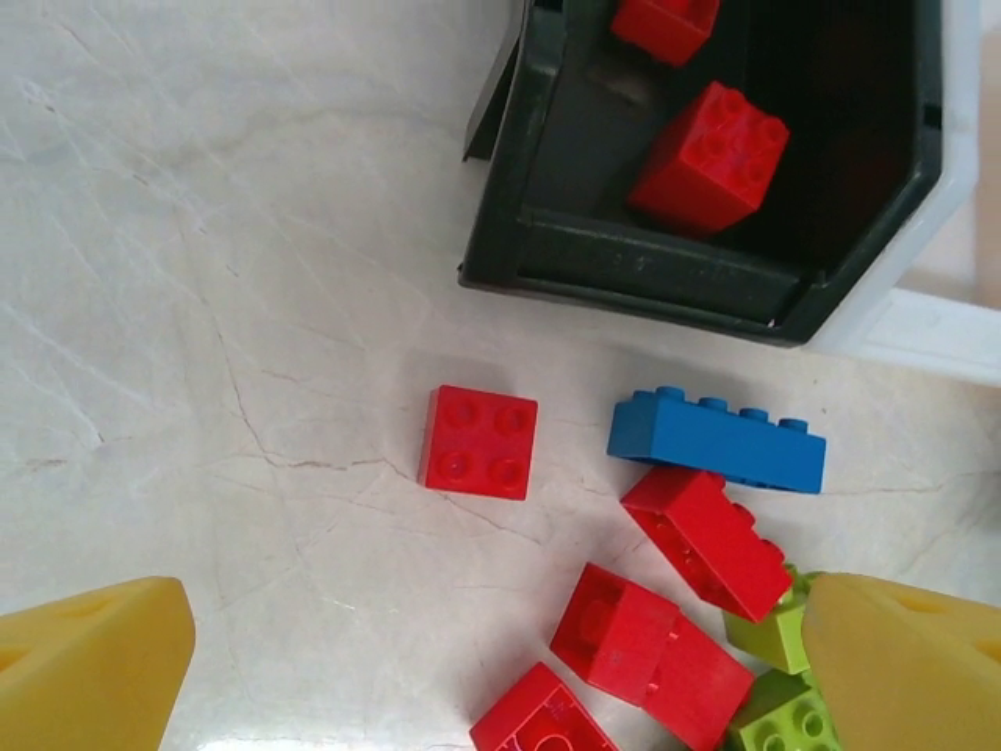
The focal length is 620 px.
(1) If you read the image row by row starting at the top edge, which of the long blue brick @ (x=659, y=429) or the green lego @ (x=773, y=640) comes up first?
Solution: the long blue brick
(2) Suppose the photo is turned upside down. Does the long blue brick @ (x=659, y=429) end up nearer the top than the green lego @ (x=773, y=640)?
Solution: no
